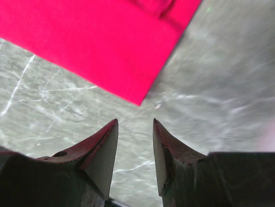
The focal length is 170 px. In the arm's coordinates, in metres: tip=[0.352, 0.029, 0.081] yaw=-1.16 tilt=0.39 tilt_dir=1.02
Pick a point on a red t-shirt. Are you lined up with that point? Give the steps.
Red t-shirt: at (139, 92)
Spot straight below the gripper: (149, 90)
Gap right in the image ≈ -0.011 m
Gap up in the image ≈ -0.004 m
Image right, in the arm's axes = (cos(yaw), sin(yaw)) = (cos(-1.16), sin(-1.16)) = (0.399, -0.917)
Image up, in the arm's axes = (-sin(yaw), cos(yaw)) = (0.917, 0.399)
Move = gap right × image right + gap up × image up = -0.011 × (0.399, -0.917) + (-0.004) × (0.917, 0.399) = (-0.008, 0.008) m
New position = tip + move = (0.352, 0.029) + (-0.008, 0.008) = (0.344, 0.037) m
Length of the move = √((-0.008)² + 0.008²) = 0.011 m
Lined up (within 0.02 m)? 0.011 < 0.02, so yes
